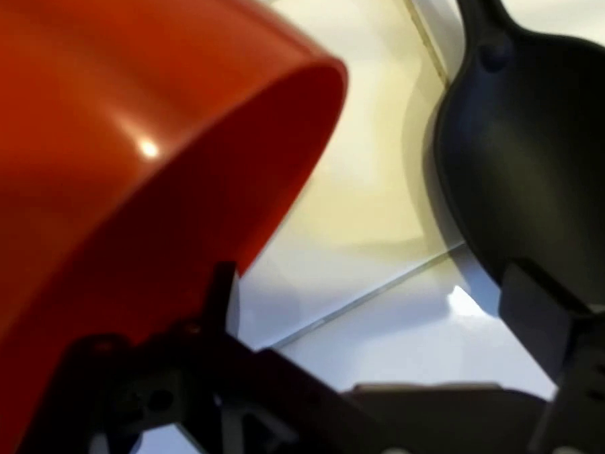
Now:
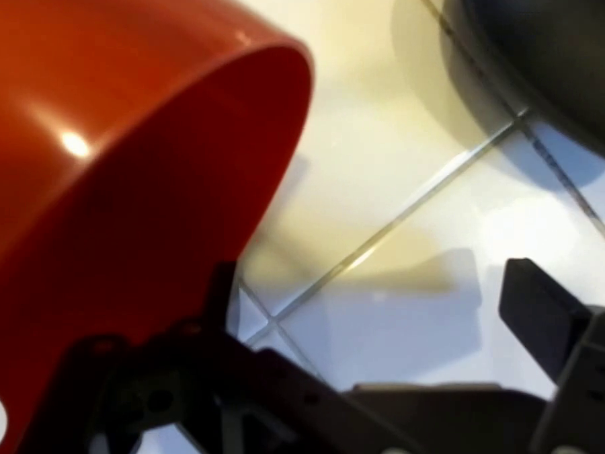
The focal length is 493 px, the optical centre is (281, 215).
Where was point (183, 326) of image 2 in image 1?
on the gripper
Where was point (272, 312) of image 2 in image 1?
hidden
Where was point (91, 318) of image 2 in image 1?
[73, 323]
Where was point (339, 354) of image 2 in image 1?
hidden
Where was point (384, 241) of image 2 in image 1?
[368, 305]
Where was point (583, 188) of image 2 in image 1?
hidden
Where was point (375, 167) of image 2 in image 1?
[374, 234]
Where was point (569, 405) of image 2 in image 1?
on the gripper
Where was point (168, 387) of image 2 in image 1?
on the gripper
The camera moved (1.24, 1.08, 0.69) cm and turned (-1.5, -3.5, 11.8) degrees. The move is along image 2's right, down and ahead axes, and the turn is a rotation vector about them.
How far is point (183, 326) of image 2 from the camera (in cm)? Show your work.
Match in image 1: it moves with the camera, so can't triangulate
Depth ≈ 11.5 cm
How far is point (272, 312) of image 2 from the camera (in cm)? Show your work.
Match in image 1: hidden, so can't triangulate
Depth ≈ 17.2 cm
